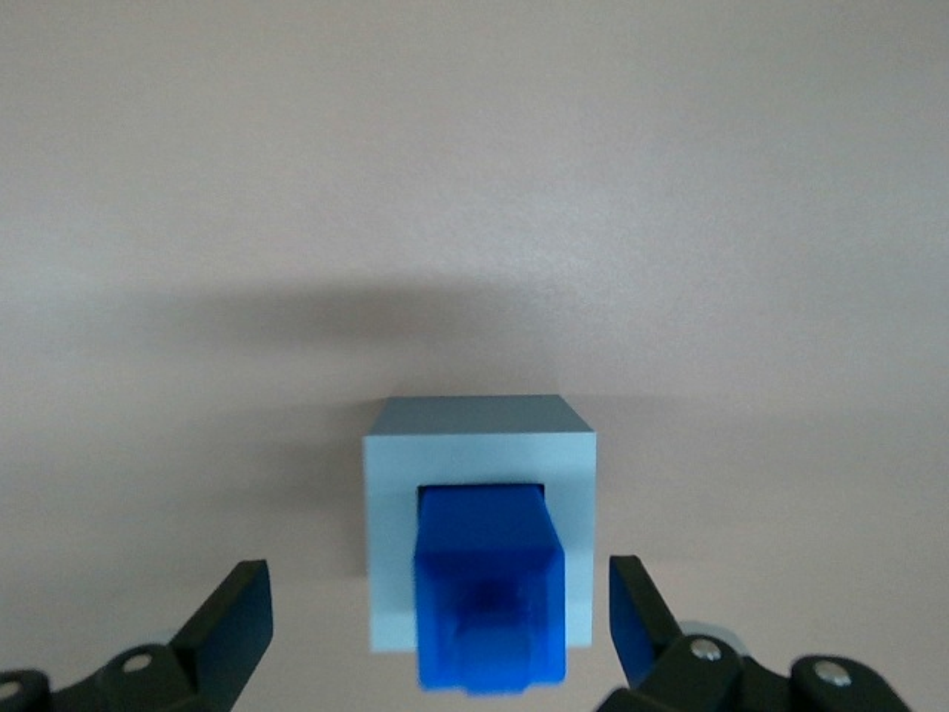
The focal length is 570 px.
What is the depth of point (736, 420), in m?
0.308
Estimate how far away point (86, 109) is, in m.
0.277
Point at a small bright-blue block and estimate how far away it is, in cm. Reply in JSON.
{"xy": [490, 555], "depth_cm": 17.3}
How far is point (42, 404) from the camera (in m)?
0.292
